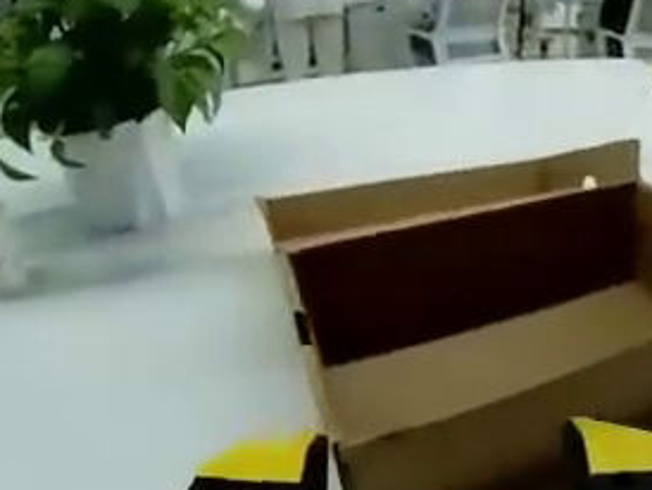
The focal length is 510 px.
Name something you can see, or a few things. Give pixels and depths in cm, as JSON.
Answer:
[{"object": "potted green plant", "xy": [105, 65], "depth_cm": 43.3}, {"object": "brown cardboard shoe box", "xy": [522, 315], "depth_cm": 36.5}]

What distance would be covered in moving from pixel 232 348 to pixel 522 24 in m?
4.29

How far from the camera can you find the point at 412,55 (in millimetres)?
2881

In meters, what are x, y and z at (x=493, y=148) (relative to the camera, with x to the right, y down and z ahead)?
(0.225, -0.131, 0.646)

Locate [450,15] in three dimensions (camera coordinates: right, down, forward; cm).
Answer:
(63.5, -123.7, 244.8)

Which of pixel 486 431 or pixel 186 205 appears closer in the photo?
pixel 486 431

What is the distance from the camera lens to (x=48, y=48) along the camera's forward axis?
398 mm

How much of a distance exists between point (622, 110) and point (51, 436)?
933 millimetres

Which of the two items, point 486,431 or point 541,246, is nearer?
point 486,431

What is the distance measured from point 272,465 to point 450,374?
25.3 cm

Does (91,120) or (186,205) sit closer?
(91,120)

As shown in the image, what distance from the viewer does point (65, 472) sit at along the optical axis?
287 mm

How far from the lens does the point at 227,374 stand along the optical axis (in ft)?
1.17

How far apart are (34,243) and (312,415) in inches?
17.54

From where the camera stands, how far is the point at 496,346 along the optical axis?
34.2cm

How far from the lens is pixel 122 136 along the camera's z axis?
1.594 ft

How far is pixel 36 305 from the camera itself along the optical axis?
0.45 metres

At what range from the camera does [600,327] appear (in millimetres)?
337
